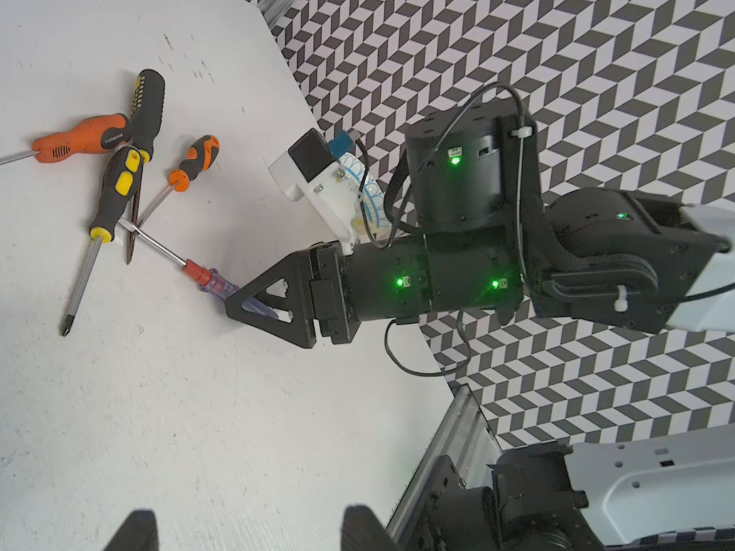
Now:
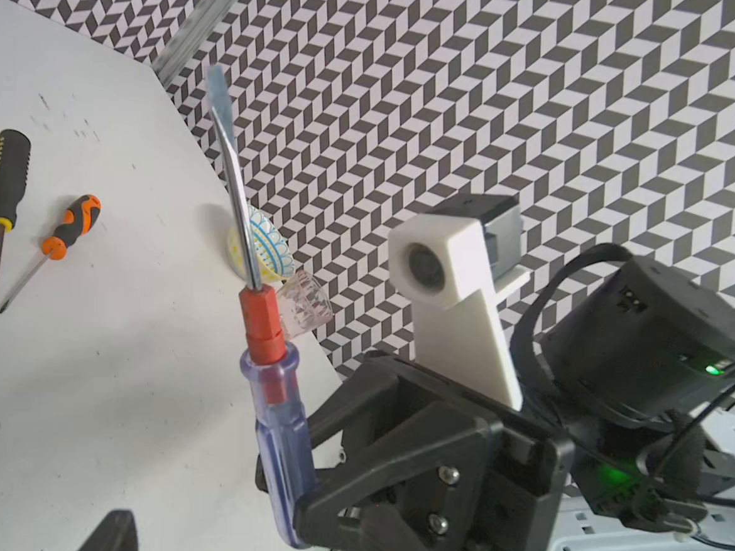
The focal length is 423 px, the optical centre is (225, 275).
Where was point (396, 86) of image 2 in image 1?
[534, 31]
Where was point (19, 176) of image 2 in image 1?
[156, 113]
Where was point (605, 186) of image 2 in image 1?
out of view
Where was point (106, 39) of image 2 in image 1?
out of view
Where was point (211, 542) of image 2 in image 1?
[304, 459]
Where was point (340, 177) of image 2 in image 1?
hidden
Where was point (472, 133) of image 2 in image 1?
[619, 88]
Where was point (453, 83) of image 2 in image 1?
[605, 28]
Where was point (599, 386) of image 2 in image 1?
moved
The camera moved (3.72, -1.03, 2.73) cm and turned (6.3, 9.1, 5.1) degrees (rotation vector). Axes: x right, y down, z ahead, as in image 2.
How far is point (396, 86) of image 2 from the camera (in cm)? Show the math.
Match in image 1: (534, 31)
Lens distortion: small, but non-square pixels can throw off triangulation
Depth: about 65.0 cm
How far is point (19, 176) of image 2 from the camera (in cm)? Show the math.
Match in image 1: (156, 113)
Lens distortion: small, but non-square pixels can throw off triangulation
Depth: about 34.8 cm
